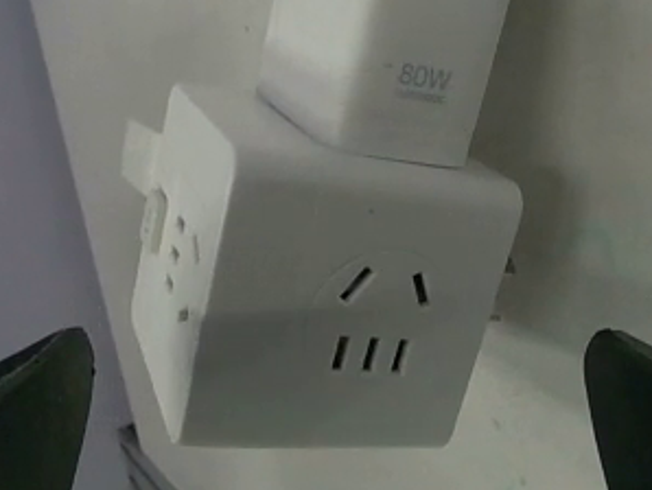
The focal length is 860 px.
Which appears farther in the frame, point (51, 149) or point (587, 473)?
point (51, 149)

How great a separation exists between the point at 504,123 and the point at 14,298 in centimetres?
56.3

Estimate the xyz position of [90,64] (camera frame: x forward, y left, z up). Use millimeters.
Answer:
(515, 140, 107)

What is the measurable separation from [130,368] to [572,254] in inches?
20.54

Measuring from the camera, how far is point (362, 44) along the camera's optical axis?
14.9 cm

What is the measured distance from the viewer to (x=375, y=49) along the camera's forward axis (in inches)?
5.86

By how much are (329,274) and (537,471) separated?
0.096 meters

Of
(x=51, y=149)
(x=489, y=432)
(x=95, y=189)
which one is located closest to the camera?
(x=489, y=432)

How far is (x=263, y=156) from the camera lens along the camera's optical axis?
0.468 ft

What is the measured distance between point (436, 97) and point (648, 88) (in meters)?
0.038

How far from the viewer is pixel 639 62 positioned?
0.153 metres

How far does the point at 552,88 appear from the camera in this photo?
0.174 m

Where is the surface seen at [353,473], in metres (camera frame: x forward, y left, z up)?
(0.319, -0.010, -0.085)

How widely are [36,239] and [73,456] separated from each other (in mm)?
566

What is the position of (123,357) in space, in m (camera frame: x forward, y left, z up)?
(0.664, 0.155, -0.086)

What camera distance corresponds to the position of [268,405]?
15.8 cm

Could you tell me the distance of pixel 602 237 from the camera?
0.172 metres

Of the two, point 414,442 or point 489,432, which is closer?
point 414,442

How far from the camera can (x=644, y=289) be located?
16.5cm

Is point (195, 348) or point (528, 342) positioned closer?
point (195, 348)

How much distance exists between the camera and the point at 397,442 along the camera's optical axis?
6.67 inches

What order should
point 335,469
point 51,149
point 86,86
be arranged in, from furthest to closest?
point 51,149 → point 86,86 → point 335,469

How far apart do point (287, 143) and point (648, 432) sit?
2.94 inches
